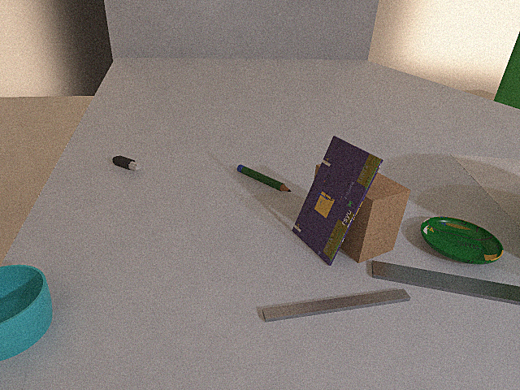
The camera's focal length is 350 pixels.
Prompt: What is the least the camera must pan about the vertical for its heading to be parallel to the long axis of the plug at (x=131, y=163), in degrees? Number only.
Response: 62

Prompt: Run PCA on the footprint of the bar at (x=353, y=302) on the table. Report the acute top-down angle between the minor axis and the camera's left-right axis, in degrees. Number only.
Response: 76

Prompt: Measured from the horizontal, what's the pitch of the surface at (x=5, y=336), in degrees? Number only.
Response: 87

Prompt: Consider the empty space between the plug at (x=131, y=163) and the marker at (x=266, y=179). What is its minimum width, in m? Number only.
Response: 0.147

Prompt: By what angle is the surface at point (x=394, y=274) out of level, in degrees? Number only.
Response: 1

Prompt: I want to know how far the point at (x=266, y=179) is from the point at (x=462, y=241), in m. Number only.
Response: 0.263

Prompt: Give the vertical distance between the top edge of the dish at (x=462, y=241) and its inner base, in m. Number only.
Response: 0.011

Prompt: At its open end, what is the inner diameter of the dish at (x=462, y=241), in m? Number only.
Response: 0.083

